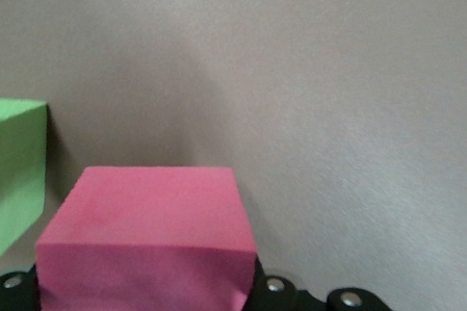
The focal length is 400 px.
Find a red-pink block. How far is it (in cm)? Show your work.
Location: (146, 262)
Edges: (37, 259), (254, 259)
Apparent size = 254 − 37 = 217 px
Physical size ≈ 5.8 cm
Depth = focal length × physical size ÷ apparent size = 400 × 5.8 ÷ 217 = 10.7 cm
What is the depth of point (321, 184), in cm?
19.9
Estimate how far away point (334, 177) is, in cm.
19.8
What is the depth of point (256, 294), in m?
0.11
